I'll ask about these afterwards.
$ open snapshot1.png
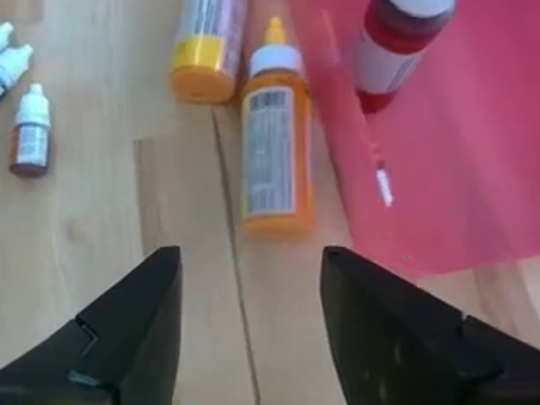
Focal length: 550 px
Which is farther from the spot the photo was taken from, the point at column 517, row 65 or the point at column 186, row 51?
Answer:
The point at column 517, row 65.
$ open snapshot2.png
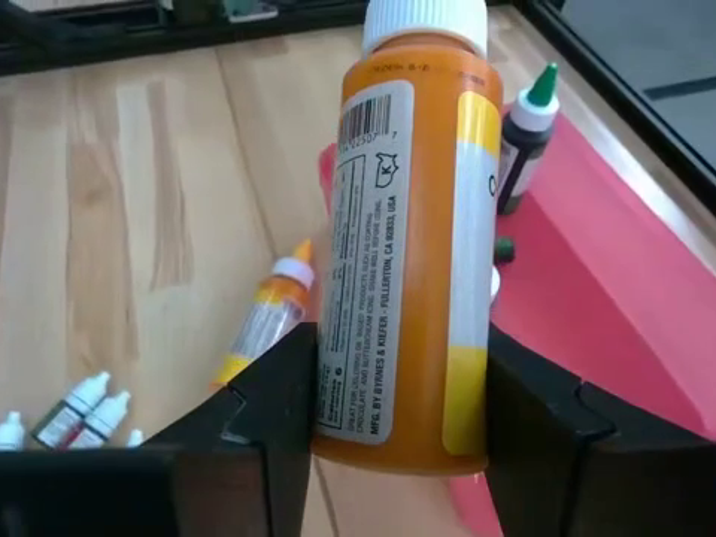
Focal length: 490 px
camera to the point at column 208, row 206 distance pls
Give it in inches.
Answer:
14.7 inches.
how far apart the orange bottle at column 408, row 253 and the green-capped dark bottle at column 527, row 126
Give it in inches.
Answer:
10.5 inches.
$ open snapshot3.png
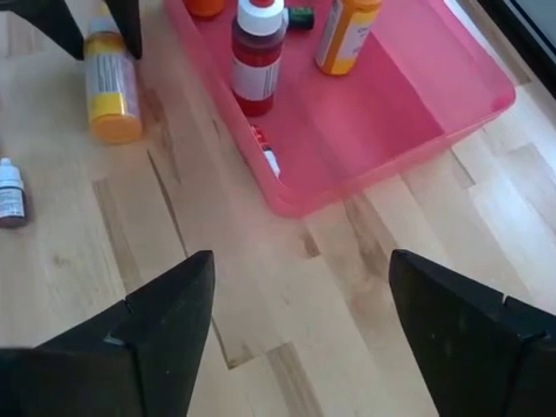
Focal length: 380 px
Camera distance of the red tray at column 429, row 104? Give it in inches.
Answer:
12.9 inches.
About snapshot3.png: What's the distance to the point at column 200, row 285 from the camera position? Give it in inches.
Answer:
3.5 inches.
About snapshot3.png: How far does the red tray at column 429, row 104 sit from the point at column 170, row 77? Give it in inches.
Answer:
8.7 inches.
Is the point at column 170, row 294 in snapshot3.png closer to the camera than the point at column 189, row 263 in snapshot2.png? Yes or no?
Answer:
Yes.
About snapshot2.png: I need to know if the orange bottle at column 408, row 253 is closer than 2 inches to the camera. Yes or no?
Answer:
No.
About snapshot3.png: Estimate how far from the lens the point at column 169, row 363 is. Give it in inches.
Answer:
2.8 inches.
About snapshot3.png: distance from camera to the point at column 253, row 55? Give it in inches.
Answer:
9.4 inches.
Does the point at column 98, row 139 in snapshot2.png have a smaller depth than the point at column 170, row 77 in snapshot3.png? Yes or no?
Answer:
No.
